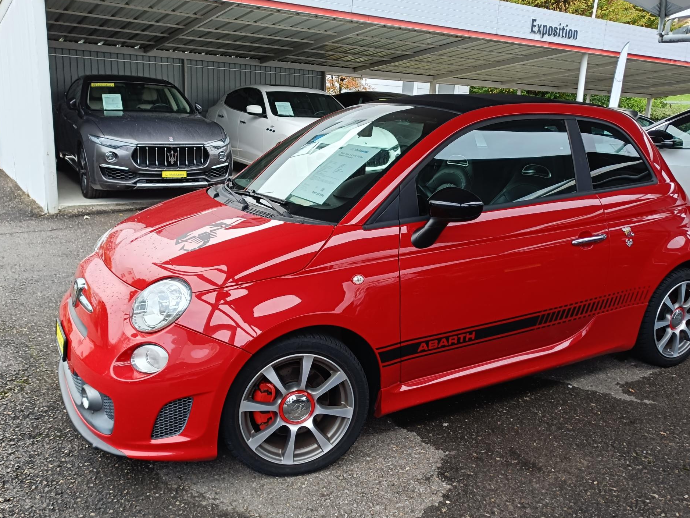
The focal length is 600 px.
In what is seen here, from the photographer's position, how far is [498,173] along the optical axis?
10.2 ft

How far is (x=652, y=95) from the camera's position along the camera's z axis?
23.4m

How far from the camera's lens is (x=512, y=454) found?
287 cm

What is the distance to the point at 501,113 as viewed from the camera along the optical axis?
124 inches

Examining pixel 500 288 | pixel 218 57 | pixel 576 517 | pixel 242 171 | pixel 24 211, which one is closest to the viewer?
pixel 576 517

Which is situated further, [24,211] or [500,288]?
[24,211]

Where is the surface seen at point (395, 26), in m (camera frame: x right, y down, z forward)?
(0.86, -3.95, 10.10)

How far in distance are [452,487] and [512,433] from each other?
59 centimetres

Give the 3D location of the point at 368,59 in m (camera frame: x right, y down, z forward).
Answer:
(0.61, -5.14, 15.33)

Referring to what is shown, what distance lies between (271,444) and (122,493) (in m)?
0.64

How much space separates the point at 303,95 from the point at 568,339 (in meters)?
9.17

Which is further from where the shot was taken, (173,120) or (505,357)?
(173,120)

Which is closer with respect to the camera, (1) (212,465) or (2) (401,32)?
(1) (212,465)

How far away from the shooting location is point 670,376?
3787mm

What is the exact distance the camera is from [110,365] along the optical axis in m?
2.39

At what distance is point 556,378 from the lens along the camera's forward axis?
3.73m

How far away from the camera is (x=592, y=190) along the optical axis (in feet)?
10.9

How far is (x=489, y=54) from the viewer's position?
46.0 feet

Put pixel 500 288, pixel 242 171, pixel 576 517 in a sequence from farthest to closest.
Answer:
1. pixel 242 171
2. pixel 500 288
3. pixel 576 517

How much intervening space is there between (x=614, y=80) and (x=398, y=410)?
1173 centimetres

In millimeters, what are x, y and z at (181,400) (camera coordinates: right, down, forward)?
(-640, 556, 2385)

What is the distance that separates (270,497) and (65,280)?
3686mm

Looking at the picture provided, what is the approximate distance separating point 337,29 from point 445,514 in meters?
10.5
